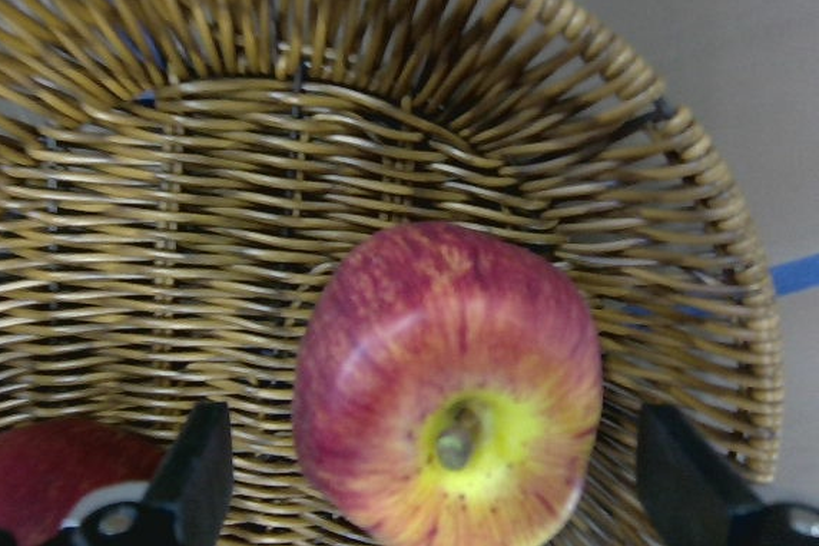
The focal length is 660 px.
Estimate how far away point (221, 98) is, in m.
0.168
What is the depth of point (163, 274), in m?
0.176
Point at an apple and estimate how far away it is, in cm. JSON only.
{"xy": [448, 404], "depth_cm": 12.0}
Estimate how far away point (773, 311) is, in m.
0.153
